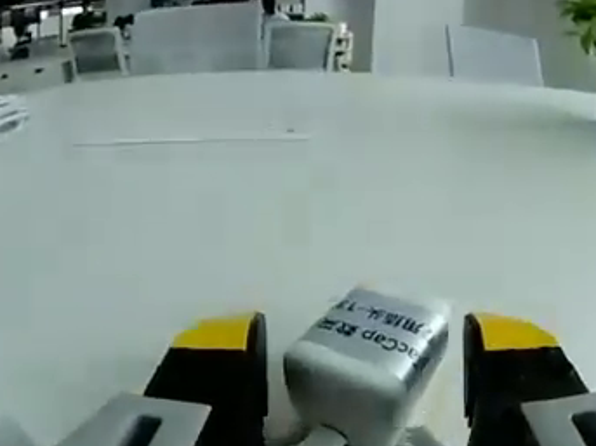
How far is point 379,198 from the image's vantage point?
256 millimetres

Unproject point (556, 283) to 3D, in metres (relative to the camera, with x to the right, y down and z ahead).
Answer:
(0.133, 0.038, 0.158)

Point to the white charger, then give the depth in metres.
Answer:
(369, 347), 0.092 metres

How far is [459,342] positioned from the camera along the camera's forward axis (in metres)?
0.137

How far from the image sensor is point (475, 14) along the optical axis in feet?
9.497

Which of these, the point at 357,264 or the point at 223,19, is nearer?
the point at 357,264

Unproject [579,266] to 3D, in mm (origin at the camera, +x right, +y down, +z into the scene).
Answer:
(159, 33, 167)

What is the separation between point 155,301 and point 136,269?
3.0cm

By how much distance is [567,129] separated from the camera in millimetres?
435

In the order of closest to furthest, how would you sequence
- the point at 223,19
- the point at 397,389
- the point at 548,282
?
the point at 397,389 → the point at 548,282 → the point at 223,19

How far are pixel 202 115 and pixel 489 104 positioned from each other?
48.1cm

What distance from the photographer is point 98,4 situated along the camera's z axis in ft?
12.537

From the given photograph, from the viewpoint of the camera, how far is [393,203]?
0.247 meters

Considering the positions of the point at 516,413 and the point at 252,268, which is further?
the point at 252,268

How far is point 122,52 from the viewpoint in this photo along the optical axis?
6.953ft

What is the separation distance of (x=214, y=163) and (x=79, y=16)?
500.7 cm

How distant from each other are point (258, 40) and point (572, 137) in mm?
1024

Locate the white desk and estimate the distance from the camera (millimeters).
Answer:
(331, 198), 255 millimeters

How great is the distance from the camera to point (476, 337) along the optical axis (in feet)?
0.296
